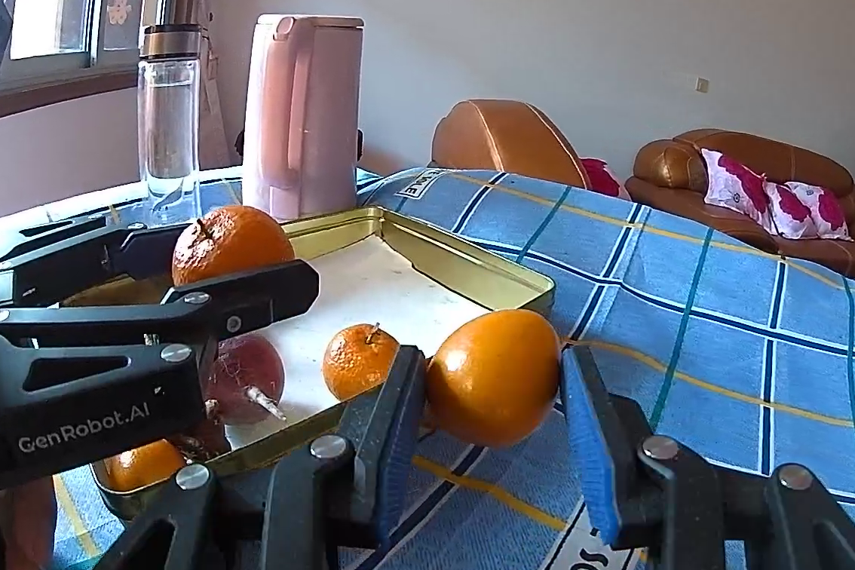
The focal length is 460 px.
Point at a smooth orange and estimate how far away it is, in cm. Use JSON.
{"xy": [494, 378], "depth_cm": 11.0}
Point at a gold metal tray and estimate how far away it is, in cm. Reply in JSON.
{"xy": [485, 279], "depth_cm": 34.5}
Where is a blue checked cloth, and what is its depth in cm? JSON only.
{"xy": [767, 360], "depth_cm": 30.2}
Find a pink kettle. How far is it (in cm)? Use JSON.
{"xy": [301, 105], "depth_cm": 41.0}
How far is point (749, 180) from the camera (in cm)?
220.2
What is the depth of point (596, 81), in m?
2.53
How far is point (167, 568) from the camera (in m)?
0.04
